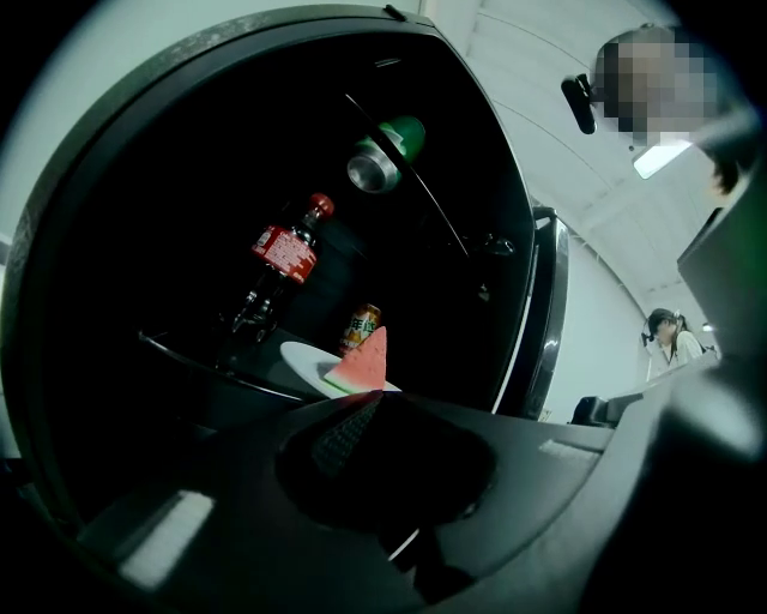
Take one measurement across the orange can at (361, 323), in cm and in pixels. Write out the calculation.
Real size: about 9.9 cm
Edge pixels: (339, 346), (376, 308)
Size in pixels = sqrt((376 - 339)^2 + (346 - 308)^2) = 53 px
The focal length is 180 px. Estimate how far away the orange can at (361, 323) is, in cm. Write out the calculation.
Depth = focal length * real size / size in pixels = 180 * 9.9 / 53 = 33.6 cm
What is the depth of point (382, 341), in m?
0.17
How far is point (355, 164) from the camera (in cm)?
15.6
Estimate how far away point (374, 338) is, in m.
0.17
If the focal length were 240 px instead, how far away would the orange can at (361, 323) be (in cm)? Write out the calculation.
Depth = focal length * real size / size in pixels = 240 * 9.9 / 53 = 44.8 cm
